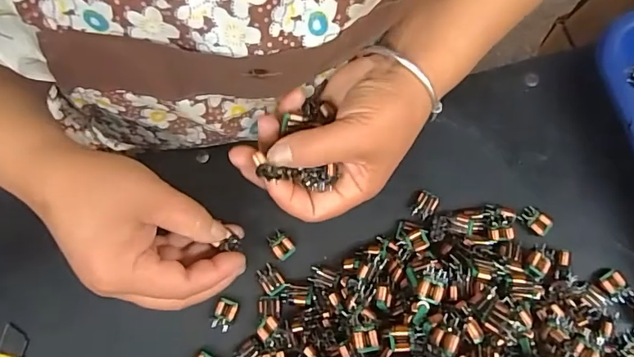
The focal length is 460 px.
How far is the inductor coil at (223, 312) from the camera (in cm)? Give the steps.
Endpoints: (234, 300), (221, 332)
True span ≈ 2.3 cm
Apparent span = √((234 - 221)² + (332 - 300)²) = 35 px
Depth = focal length × true span / apparent span = 460 × 2.3 / 35 = 30.2 cm
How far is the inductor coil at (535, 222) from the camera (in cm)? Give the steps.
Endpoints: (520, 209), (548, 231)
True span ≈ 2.4 cm
Apparent span = √((548 - 520)² + (231 - 209)²) = 36 px
Depth = focal length × true span / apparent span = 460 × 2.4 / 36 = 30.7 cm
